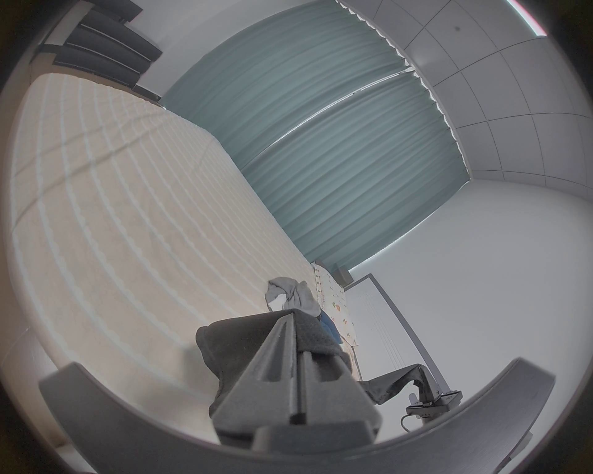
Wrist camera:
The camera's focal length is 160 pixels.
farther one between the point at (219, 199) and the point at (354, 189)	point at (354, 189)
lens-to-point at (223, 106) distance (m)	1.37
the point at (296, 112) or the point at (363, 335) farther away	point at (296, 112)
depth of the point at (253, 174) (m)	1.61
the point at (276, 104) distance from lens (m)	1.37
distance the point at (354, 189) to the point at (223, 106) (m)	1.72
